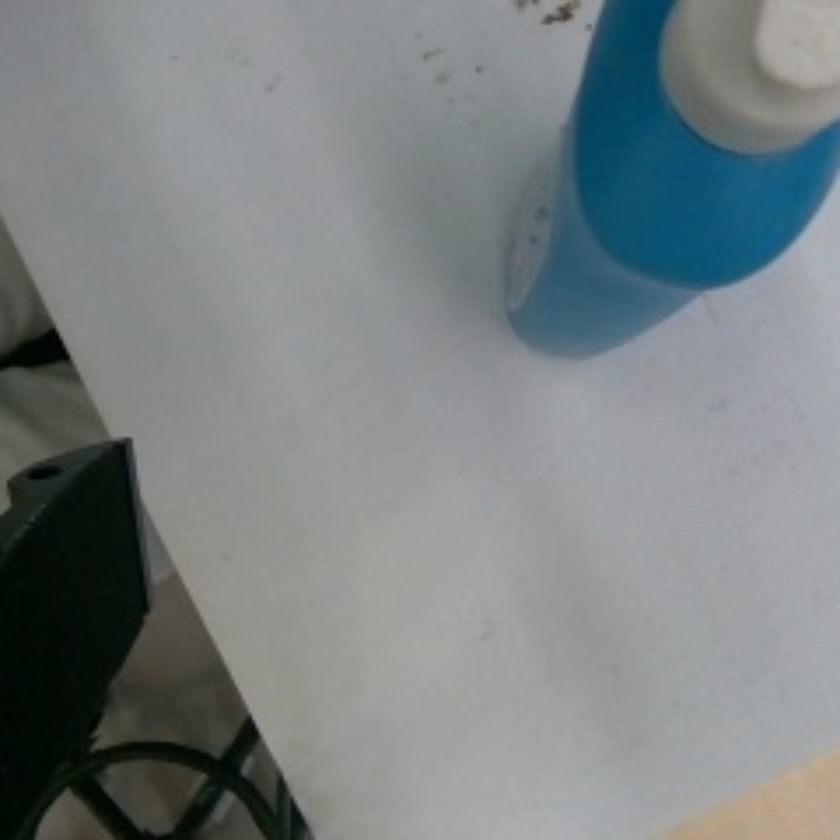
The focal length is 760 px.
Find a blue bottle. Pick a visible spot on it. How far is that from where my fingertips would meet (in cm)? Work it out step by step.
Where the fingertips would meet: at (475, 463), depth: about 11.2 cm
Blue bottle: at (680, 190), depth: about 13.5 cm
Ahead = object depth - fingertip depth = 13.5 - 11.2 = 2.3 cm
Right of the fingertips: about 3.8 cm
Down from the fingertips: about -4.7 cm
Distance = sqrt(ahead^2 + right^2 + down^2) = sqrt(2.3^2 + 3.8^2 + (-4.7)^2) = 6.5 cm
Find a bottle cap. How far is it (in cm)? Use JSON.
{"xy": [768, 61], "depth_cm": 10.3}
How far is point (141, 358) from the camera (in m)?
0.305
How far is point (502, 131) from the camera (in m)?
0.303
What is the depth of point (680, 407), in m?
0.303
